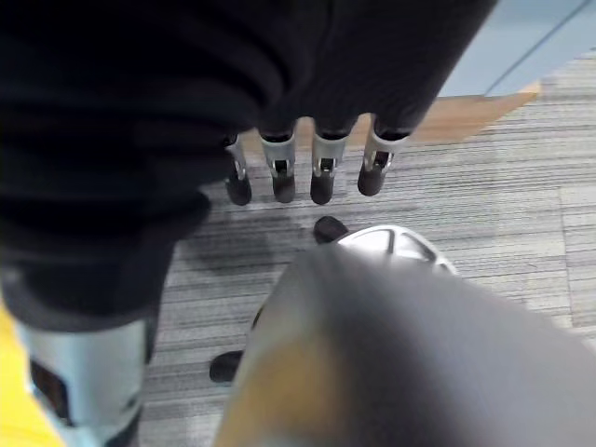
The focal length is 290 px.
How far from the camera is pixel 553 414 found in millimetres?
93

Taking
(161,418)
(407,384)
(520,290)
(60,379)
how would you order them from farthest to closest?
(520,290) → (161,418) → (407,384) → (60,379)

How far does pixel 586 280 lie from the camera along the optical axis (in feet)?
2.046

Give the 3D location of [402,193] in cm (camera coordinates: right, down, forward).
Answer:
(24.4, -9.1, 60.4)

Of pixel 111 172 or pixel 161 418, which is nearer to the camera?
pixel 111 172

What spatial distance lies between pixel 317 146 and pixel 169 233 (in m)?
0.111

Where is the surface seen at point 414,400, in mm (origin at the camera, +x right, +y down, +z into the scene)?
(41, 51, 92)

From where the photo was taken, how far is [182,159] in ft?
0.199

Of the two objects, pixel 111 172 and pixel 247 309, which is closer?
pixel 111 172

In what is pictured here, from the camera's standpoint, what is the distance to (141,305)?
67 millimetres

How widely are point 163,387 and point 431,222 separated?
2.051ft

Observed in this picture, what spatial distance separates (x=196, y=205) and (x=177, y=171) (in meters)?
0.010

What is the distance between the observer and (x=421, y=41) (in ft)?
0.220

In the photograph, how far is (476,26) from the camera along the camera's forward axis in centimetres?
6.7

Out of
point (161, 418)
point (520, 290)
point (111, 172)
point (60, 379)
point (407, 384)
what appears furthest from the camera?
point (520, 290)

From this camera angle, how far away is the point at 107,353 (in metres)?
0.071

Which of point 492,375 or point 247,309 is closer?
point 492,375

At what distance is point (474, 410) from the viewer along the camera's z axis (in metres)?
0.090

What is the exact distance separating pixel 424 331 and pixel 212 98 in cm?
10.8

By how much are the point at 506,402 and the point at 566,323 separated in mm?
756

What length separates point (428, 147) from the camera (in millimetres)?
610

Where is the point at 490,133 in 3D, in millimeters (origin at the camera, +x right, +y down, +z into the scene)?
(434, -219, 621)
